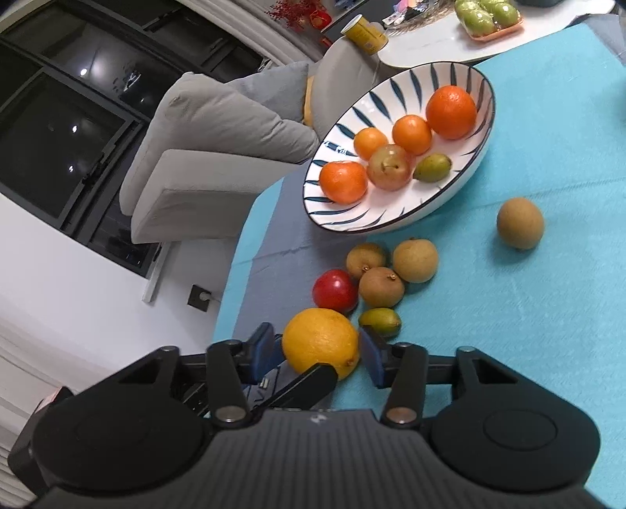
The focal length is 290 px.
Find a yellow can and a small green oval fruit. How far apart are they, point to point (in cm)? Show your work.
Yellow can: pixel (359, 30), depth ≈ 63.5 cm
Small green oval fruit: pixel (383, 320), depth ≈ 15.9 cm
Gap across the image ≈ 69.6 cm
Depth gap = 63.5 - 15.9 = 47.6 cm
Straight-line distance = √(gap across the image² + depth gap²) = √(69.6² + 47.6²) = 84.3 cm
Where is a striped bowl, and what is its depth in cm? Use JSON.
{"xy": [381, 211], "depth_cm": 21.1}
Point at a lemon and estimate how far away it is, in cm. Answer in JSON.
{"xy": [318, 334], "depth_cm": 16.0}
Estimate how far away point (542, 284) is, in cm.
11.0
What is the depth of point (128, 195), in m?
0.676
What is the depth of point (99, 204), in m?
0.905
